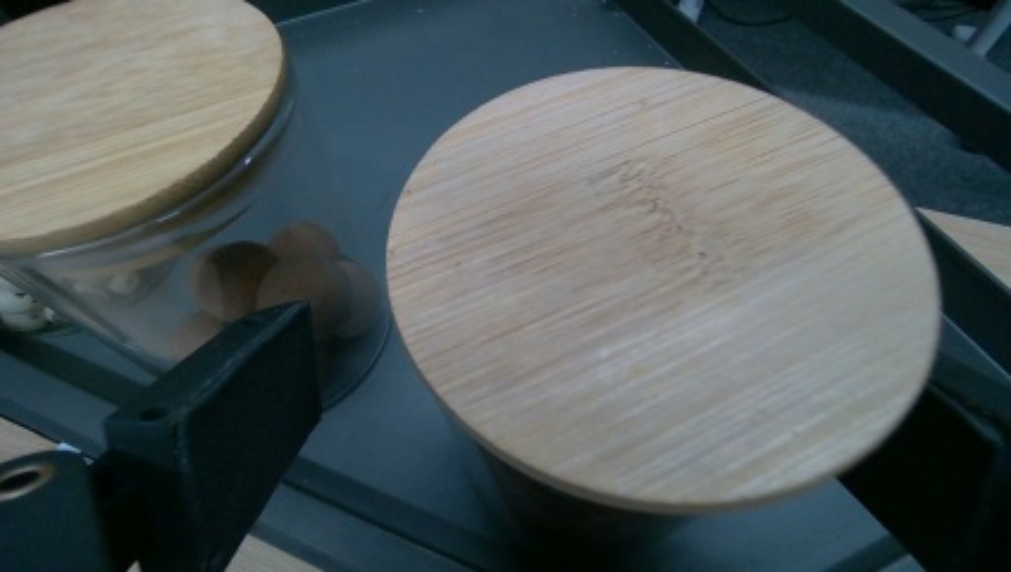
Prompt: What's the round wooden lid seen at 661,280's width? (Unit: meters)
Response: Somewhere near 0.065 m.

